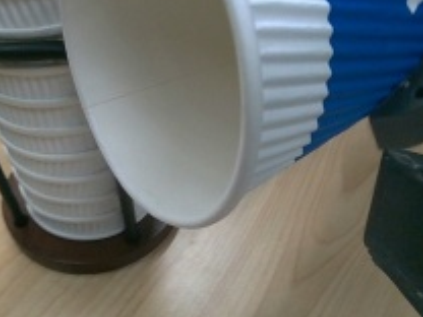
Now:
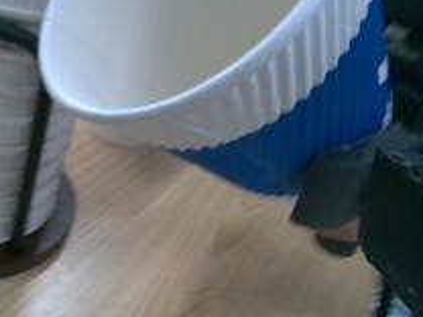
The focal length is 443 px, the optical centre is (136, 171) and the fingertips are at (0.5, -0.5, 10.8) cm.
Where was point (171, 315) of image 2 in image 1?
[305, 271]
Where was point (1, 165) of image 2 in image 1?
[92, 168]
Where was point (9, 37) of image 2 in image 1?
[52, 55]
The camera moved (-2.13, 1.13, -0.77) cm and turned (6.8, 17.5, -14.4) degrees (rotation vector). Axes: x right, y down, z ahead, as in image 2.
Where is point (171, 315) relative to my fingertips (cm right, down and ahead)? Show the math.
In image 1: (305, 271)
Lens distortion: small
Without the rotation = (305, 271) rotated by (-6.8, -17.5, 14.4) degrees = (131, 342)
Shift in x = 131 - 171 = -40 px
Pixels from centre = 131 - 136 = -5 px
Depth = (focal length × move right - pixels from centre × move ahead) / shift = (443 × (-2.13) - (-5) × (-0.77)) / (-40) = (-943.59 - 3.85) / (-40) = -947.44 / (-40) = 23.7 cm
Right of the camera = (x - centre x) × depth / focal length = (171 - 136) × 23.7 / 443 = 1.9 cm
Down from the camera = (y - centre y) × depth / focal length = (315 - 171) × 23.7 / 443 = 7.7 cm
From the fingertips = (right, down, depth) - fingertips = (1.9, 7.7, 23.7) - (0.5, -0.5, 10.8) = (1.4, 8.2, 12.9) cm
If I closed now, would that point be between the fingertips? no
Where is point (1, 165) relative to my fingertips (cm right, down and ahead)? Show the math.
In image 1: (92, 168)
Lens distortion: small
Without the rotation = (92, 168) rotated by (-6.8, -17.5, 14.4) degrees = (-57, 193)
Shift in x = -57 - 1 = -58 px
Pixels from centre = -57 - 136 = -193 px
Depth = (focal length × move right - pixels from centre × move ahead) / shift = (443 × (-2.13) - (-193) × (-0.77)) / (-58) = (-943.59 - 148.61) / (-58) = -1092.2 / (-58) = 18.8 cm
Right of the camera = (x - centre x) × depth / focal length = (1 - 136) × 18.8 / 443 = -5.7 cm
Down from the camera = (y - centre y) × depth / focal length = (165 - 171) × 18.8 / 443 = -0.3 cm
From the fingertips = (right, down, depth) - fingertips = (-5.7, -0.3, 18.8) - (0.5, -0.5, 10.8) = (-6.2, 0.2, 8.0) cm
If I closed now, would that point be between the fingertips? no
